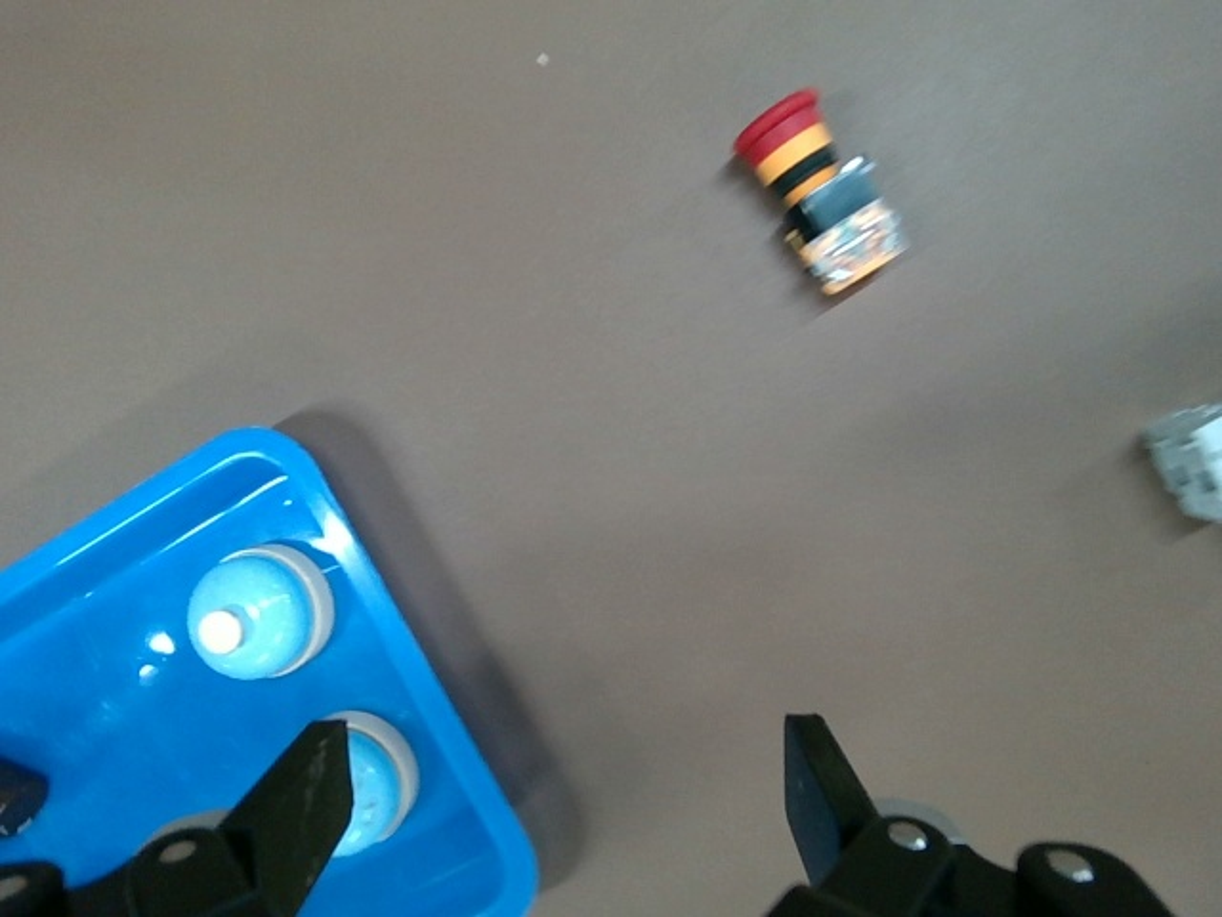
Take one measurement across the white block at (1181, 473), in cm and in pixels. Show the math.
Physical size ≈ 4.3 cm
Edges: (1181, 411), (1181, 509)
Size in pixels = 509 - 411 = 98 px
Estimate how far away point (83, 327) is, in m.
0.37
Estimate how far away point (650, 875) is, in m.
0.36
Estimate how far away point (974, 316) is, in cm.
31.8
